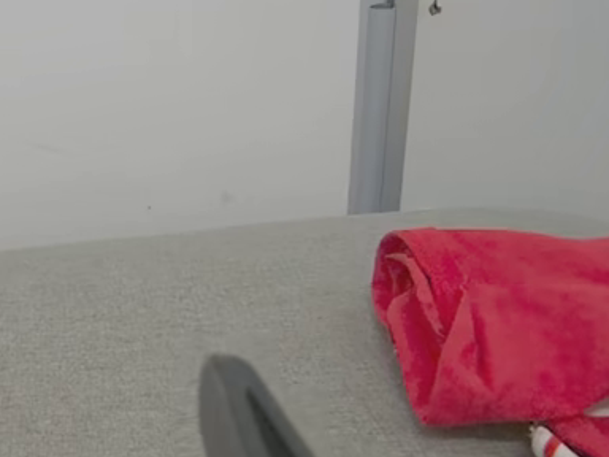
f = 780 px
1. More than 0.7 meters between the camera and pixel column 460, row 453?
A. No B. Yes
A
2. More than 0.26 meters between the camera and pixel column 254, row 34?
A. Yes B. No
A
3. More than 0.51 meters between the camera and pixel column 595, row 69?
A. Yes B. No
A
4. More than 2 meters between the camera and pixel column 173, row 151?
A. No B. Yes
A
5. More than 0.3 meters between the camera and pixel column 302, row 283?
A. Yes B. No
A
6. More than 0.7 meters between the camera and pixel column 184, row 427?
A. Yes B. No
B
